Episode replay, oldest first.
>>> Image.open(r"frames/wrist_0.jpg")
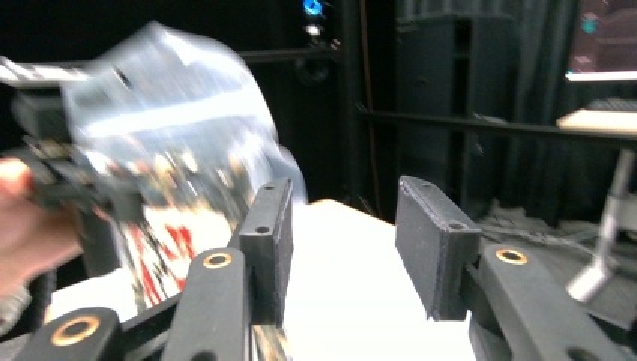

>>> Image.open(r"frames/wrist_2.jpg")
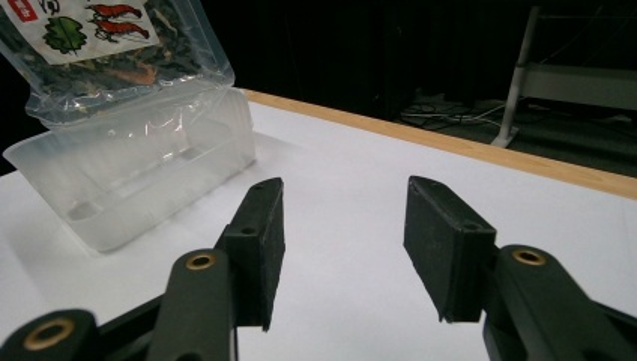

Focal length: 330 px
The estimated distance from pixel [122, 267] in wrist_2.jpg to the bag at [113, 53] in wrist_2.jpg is 0.19 m.
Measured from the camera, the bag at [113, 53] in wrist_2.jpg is 0.28 m away.
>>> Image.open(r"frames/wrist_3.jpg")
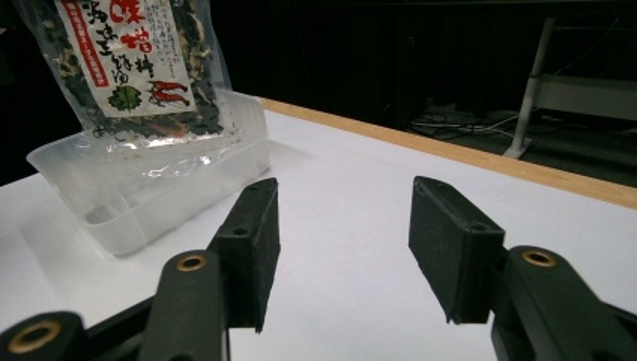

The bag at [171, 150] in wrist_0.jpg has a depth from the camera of 0.16 m.
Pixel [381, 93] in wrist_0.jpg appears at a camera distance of 1.63 m.
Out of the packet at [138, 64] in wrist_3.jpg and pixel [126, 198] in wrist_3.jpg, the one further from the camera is pixel [126, 198] in wrist_3.jpg.
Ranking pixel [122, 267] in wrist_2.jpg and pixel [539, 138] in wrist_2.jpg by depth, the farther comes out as pixel [539, 138] in wrist_2.jpg.
